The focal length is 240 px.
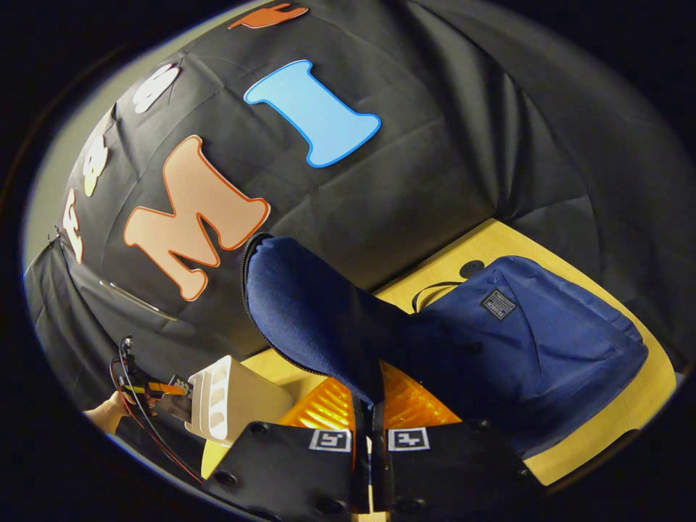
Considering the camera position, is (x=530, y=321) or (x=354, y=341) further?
(x=530, y=321)

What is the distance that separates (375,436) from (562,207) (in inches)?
26.63

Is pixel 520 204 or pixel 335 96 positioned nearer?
pixel 335 96

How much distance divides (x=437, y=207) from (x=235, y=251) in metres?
0.443

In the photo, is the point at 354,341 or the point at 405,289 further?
the point at 405,289

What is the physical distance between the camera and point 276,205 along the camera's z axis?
1.410 feet

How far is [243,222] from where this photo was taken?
17.29 inches

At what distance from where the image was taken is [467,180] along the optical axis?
422 millimetres

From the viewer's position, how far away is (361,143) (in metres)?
0.382

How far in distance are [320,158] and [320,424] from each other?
1.429ft

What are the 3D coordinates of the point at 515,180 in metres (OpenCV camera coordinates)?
(0.386, -0.221, 0.412)

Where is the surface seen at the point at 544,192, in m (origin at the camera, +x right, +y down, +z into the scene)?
(0.489, -0.205, 0.405)

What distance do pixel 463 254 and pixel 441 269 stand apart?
0.062 m

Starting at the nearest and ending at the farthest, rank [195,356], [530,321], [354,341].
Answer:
[354,341] → [530,321] → [195,356]

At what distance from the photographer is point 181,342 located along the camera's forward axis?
59.3 cm

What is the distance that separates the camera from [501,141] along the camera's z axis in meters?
0.361

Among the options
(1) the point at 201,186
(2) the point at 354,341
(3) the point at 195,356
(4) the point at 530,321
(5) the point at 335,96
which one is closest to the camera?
(2) the point at 354,341

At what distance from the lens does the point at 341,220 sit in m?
0.450

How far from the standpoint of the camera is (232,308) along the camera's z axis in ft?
1.797

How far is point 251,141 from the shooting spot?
372 millimetres

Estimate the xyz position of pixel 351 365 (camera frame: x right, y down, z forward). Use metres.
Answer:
(0.001, 0.058, 0.103)

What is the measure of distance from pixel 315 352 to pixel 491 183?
53.0 cm

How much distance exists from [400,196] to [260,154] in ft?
0.960
